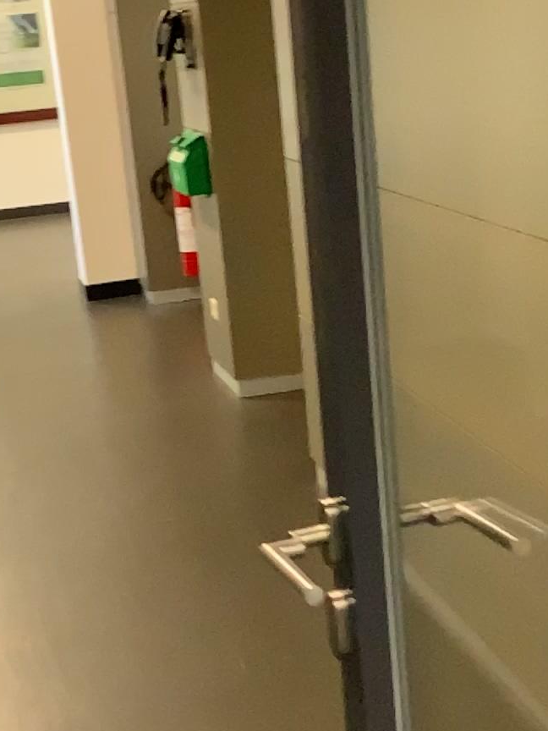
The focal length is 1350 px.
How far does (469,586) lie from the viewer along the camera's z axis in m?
3.22

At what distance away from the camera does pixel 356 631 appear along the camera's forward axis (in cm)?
136

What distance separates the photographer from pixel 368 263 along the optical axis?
1277mm

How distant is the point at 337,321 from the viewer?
1284mm

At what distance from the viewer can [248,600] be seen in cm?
369

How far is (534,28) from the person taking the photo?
7.97 ft

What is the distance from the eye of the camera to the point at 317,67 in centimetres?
123

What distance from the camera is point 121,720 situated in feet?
10.2
